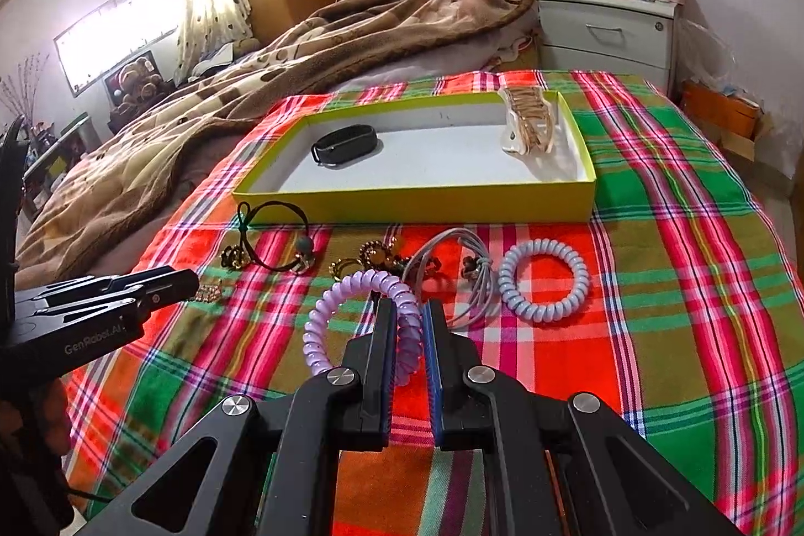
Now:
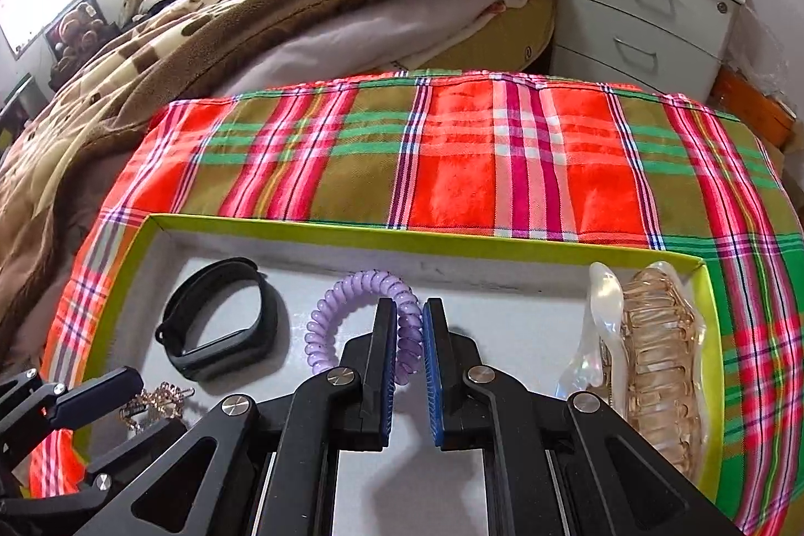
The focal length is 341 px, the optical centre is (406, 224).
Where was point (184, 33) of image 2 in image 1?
[262, 79]
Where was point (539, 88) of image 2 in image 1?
[497, 75]
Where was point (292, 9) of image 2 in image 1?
[355, 59]
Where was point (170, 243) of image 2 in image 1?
[312, 132]
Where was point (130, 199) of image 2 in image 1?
[271, 131]
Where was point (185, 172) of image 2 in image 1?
[311, 118]
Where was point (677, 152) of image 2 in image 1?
[572, 86]
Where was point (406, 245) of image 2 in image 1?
[433, 102]
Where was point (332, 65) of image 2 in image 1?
hidden
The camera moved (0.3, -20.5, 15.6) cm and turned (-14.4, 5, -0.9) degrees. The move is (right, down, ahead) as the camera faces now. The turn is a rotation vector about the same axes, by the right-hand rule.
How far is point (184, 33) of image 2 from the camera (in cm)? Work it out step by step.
Same point in image 1: (262, 79)
Lens distortion: too large to triangulate
Depth by eye ≈ 51.6 cm
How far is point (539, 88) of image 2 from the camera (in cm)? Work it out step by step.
Same point in image 1: (497, 75)
Lens distortion: too large to triangulate
Depth by eye ≈ 20.6 cm
